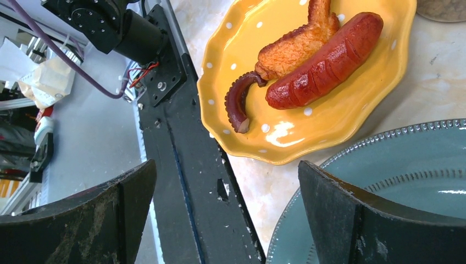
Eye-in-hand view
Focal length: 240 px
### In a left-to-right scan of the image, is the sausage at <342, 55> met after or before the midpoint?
After

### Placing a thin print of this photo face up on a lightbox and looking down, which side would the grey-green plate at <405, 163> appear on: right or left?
Right

